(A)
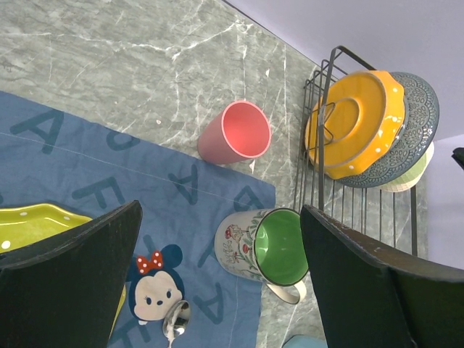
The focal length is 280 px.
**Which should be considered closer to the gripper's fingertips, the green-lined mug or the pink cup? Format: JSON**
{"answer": "green-lined mug"}

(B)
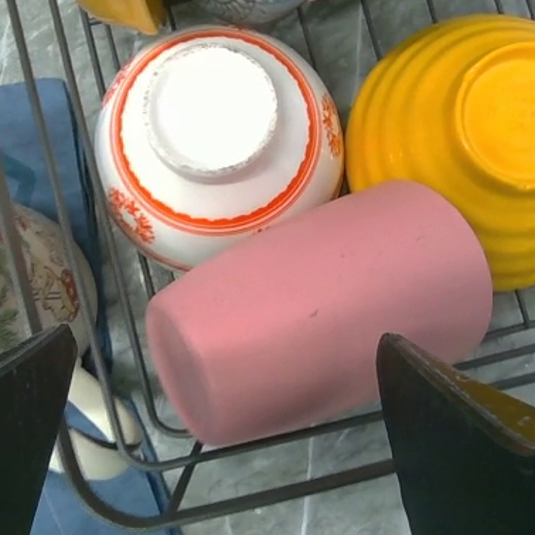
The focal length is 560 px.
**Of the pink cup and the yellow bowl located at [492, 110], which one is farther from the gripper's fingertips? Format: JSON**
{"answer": "yellow bowl"}

